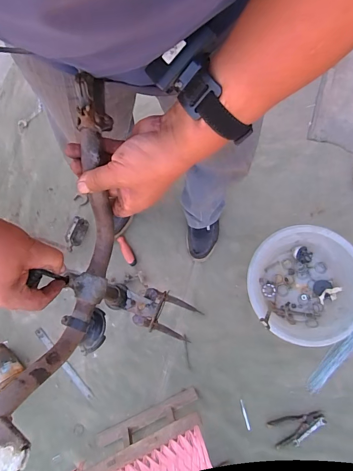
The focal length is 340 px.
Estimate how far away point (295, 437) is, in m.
0.953
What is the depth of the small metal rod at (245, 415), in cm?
98.9
